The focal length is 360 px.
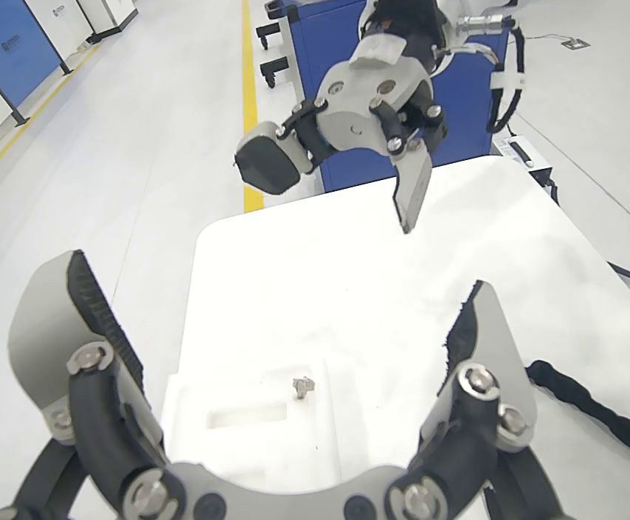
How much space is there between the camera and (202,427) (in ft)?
1.30

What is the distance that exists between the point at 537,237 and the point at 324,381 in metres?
0.37

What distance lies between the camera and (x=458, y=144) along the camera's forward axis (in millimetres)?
1281

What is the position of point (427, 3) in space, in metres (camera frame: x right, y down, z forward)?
(0.071, -0.162, 0.223)

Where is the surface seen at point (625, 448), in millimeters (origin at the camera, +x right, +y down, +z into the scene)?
(300, 182, 338)

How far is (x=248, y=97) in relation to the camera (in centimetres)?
251.3

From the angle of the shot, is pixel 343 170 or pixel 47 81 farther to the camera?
pixel 47 81

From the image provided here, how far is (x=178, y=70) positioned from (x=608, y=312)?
377.3 cm

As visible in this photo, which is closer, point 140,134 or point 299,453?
point 299,453

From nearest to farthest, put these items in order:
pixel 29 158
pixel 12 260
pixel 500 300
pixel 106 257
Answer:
1. pixel 500 300
2. pixel 106 257
3. pixel 12 260
4. pixel 29 158

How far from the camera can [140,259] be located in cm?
160.9

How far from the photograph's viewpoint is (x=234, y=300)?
55.5cm

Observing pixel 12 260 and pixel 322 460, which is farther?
pixel 12 260

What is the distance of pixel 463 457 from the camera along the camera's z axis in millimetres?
68

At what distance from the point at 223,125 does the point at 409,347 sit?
7.368 feet

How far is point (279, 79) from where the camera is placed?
2.58 metres

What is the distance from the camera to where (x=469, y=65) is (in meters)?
1.08

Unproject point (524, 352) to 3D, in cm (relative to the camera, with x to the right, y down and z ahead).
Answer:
(24.4, 10.7, 42.1)

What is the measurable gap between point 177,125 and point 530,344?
8.594 ft

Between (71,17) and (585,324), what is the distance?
6360mm

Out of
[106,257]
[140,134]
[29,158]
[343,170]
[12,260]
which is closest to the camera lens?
[343,170]

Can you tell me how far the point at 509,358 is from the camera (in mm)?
92

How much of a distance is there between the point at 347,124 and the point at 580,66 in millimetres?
2431
